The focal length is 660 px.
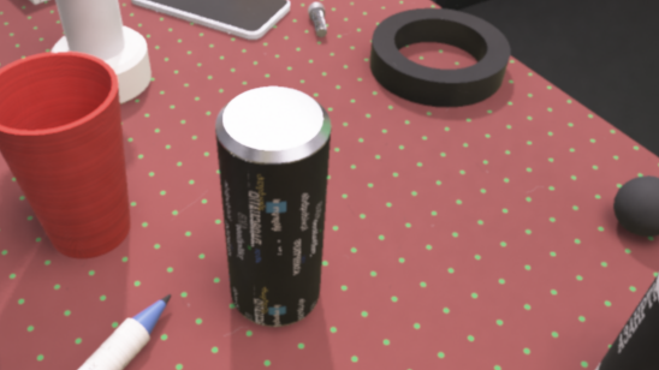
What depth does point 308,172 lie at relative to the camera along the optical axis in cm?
29.2

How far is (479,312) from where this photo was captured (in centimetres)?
38.9

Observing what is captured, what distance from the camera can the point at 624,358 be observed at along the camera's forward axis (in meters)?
0.32

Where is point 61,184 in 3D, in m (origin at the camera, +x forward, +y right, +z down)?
(0.345, -0.145, 0.000)

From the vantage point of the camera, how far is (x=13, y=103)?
0.36 metres

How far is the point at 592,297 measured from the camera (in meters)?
0.40

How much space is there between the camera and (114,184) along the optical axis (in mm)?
373

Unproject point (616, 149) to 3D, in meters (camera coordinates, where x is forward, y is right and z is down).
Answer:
(0.499, 0.210, -0.026)

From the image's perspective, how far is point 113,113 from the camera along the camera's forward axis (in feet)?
1.13

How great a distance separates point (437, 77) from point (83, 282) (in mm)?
299

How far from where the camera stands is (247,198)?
0.30 metres

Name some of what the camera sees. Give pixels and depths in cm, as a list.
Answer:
- ball (648, 206): 41.4 cm
